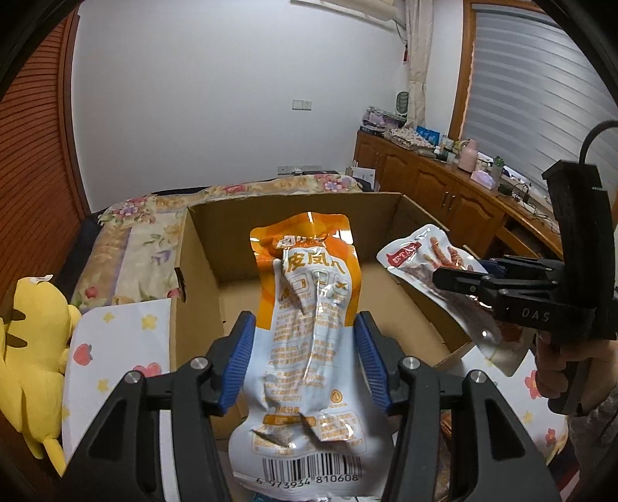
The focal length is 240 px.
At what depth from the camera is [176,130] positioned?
4.730 ft

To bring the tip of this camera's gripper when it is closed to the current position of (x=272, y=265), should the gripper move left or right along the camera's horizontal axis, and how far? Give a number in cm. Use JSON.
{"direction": "left", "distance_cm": 1.9}

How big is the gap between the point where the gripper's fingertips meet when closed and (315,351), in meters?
0.037

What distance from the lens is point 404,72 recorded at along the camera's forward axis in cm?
164.4

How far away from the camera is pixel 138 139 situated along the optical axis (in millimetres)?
1332

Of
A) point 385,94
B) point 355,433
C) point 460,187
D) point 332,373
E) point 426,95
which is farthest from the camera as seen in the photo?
point 385,94

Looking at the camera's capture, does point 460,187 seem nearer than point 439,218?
Yes

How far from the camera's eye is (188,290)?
177 millimetres

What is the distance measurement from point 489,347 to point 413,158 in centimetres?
169.9

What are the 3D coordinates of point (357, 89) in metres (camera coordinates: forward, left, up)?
(1.727, -0.456, 1.509)

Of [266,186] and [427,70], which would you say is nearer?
[266,186]

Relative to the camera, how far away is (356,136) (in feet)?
6.752

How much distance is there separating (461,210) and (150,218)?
1.685 metres

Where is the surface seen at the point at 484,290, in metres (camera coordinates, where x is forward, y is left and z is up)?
(0.128, -0.122, -0.023)

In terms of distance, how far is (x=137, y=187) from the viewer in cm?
156.4

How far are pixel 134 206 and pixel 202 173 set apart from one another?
951mm

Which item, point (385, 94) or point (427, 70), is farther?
point (385, 94)

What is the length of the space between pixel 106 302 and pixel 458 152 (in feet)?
6.885

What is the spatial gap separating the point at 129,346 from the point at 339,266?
0.898 feet

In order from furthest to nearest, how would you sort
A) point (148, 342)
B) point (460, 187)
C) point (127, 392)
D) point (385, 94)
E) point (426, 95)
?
point (385, 94)
point (426, 95)
point (460, 187)
point (148, 342)
point (127, 392)

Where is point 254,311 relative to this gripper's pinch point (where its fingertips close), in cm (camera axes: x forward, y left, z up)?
(15.8, 6.6, -3.5)

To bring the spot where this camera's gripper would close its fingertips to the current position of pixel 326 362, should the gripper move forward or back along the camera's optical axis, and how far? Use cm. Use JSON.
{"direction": "back", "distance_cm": 3.7}

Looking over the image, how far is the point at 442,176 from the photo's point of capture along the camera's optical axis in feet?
4.256

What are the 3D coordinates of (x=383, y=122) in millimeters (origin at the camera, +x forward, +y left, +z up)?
(1741, -661, 1149)

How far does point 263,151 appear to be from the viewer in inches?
73.20

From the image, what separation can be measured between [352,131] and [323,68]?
0.689 metres

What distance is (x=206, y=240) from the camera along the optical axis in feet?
0.894
